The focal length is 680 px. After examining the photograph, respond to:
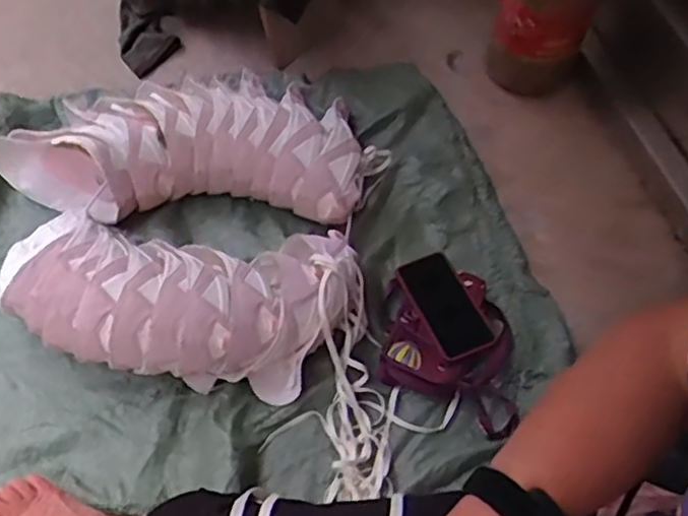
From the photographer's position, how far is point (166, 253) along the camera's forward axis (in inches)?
35.41

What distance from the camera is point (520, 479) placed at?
15.29 inches

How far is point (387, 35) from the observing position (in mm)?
1370

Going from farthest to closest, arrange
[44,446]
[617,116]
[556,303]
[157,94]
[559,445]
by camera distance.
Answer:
[617,116]
[157,94]
[556,303]
[44,446]
[559,445]

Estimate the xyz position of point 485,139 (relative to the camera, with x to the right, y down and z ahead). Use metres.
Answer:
(0.239, -0.200, 1.151)

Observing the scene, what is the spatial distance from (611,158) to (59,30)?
1051 millimetres

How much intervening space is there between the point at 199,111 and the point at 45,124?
12.48 inches

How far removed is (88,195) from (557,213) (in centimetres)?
73.7

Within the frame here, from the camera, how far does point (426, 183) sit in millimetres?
1083

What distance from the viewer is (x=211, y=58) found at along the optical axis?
127.0 centimetres

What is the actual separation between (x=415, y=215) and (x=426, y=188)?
47 mm

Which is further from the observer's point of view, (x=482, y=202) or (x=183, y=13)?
(x=183, y=13)

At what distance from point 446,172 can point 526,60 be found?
24.1cm

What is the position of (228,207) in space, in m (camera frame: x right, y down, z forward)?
(-0.186, -0.081, 1.084)

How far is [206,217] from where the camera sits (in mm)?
1078

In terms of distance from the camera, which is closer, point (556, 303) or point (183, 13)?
point (556, 303)

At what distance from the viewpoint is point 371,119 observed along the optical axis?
3.882 ft

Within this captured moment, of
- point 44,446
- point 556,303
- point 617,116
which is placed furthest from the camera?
point 617,116

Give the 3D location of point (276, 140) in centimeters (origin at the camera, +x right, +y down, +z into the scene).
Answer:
(-10.0, -17.5, 101.0)

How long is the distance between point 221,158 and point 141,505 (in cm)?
49.1

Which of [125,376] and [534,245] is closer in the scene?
[125,376]

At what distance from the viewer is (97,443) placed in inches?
34.91

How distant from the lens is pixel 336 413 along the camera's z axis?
90.1cm
